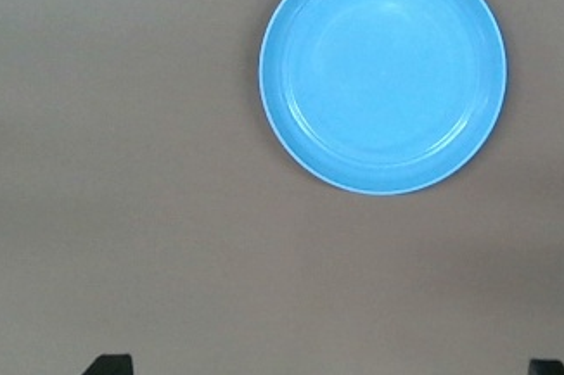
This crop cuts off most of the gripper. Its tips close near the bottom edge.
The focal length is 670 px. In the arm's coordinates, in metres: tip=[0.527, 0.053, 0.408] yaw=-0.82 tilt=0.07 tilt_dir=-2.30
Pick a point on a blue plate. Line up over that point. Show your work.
Blue plate: pixel (383, 68)
Going straight down, the gripper lands at: (360, 114)
Error right in the image ~ 0.018 m
Error up in the image ~ 0.039 m
Image right, in the arm's axes = (cos(yaw), sin(yaw)) = (cos(-0.82), sin(-0.82)) = (0.682, -0.731)
Image up, in the arm's axes = (-sin(yaw), cos(yaw)) = (0.731, 0.682)
Move = error right * image right + error up * image up = 0.018 * (0.682, -0.731) + 0.039 * (0.731, 0.682) = (0.041, 0.013) m
Target = tip + move = (0.527, 0.053) + (0.041, 0.013) = (0.568, 0.066) m
Distance to move = sqrt(0.041**2 + 0.013**2) = 0.043 m
Lined up already (within 0.02 m)? 0.043 >= 0.02, so no
